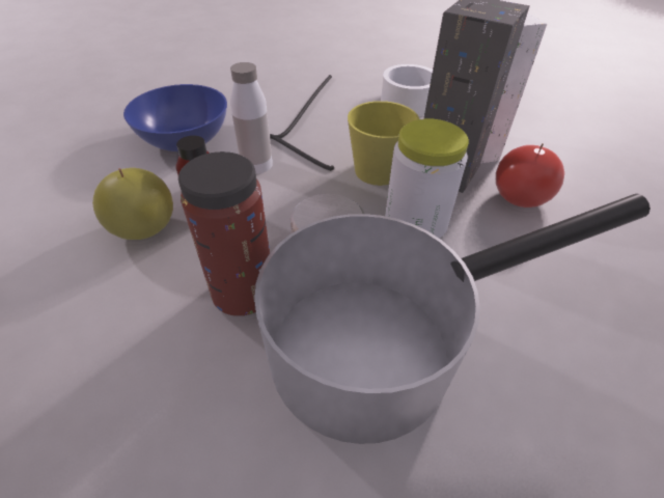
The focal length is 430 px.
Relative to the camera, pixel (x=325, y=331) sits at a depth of 405 mm.
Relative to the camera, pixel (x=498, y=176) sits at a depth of 524 mm.
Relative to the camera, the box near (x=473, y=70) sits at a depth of 455 mm.
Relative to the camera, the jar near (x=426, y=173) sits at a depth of 418 mm.
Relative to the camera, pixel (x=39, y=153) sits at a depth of 612 mm.
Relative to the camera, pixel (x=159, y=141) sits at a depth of 568 mm.
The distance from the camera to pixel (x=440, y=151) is 408 mm.
